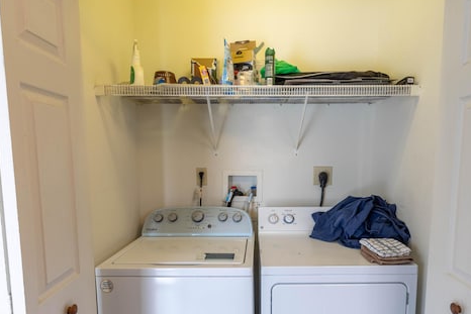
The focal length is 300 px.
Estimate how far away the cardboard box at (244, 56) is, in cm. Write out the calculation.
Edge pixels: (238, 40), (238, 68)
Real span ≈ 16.9 cm
Span in pixels = 68 - 40 = 28 px
Depth = focal length × real span / span in pixels = 300 × 16.9 / 28 = 181.1 cm
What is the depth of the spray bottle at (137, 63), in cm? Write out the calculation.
Edge pixels: (136, 40), (136, 85)
Real span ≈ 25.5 cm
Span in pixels = 85 - 40 = 45 px
Depth = focal length × real span / span in pixels = 300 × 25.5 / 45 = 170.0 cm
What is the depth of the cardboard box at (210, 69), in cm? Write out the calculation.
Edge pixels: (190, 70), (218, 70)
Real span ≈ 17.3 cm
Span in pixels = 218 - 190 = 28 px
Depth = focal length × real span / span in pixels = 300 × 17.3 / 28 = 185.4 cm
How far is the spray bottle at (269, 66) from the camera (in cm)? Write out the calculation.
Edge pixels: (269, 47), (269, 85)
Real span ≈ 21.2 cm
Span in pixels = 85 - 47 = 38 px
Depth = focal length × real span / span in pixels = 300 × 21.2 / 38 = 167.4 cm
